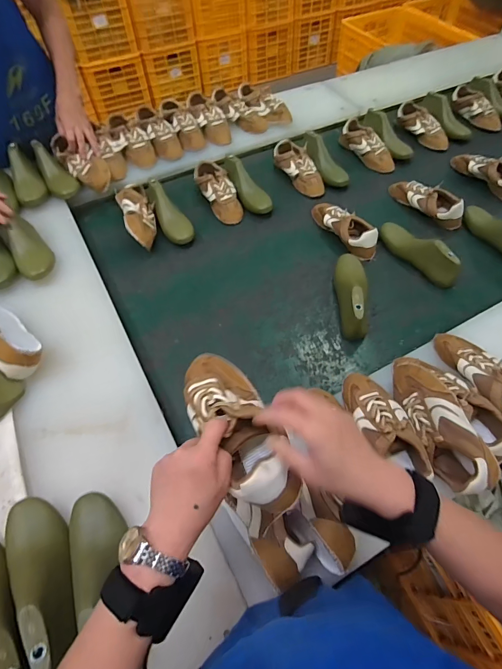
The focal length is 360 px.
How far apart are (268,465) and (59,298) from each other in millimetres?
667

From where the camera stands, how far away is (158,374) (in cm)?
75.2

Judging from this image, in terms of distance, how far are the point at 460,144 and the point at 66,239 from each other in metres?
1.260

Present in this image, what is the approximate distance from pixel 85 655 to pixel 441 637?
2.956ft

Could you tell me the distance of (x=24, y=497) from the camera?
0.577m

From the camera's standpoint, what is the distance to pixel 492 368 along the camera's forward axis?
0.595 metres

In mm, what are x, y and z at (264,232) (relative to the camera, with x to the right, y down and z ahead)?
(40, -270, 976)

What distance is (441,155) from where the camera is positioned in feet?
3.862

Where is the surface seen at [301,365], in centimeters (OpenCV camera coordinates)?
(10.7, 6.6, 74.8)

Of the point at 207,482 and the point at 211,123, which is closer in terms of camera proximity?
the point at 207,482

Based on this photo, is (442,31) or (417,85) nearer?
(417,85)

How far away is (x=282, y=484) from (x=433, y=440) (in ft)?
1.047

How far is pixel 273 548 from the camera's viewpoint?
1.521 ft

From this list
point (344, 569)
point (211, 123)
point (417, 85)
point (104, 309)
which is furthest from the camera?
point (417, 85)

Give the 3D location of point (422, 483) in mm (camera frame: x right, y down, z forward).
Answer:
(161, 141, 325)

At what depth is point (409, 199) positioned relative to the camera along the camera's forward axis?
0.989 m

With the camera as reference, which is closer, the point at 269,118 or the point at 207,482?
the point at 207,482

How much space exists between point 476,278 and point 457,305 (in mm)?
100

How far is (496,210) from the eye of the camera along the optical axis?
108.8 cm

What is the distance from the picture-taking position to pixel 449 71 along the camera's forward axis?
130.9 cm

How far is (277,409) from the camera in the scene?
347 mm

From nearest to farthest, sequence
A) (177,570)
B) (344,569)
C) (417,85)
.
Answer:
(177,570) < (344,569) < (417,85)

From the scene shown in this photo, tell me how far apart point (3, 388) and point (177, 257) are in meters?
0.482
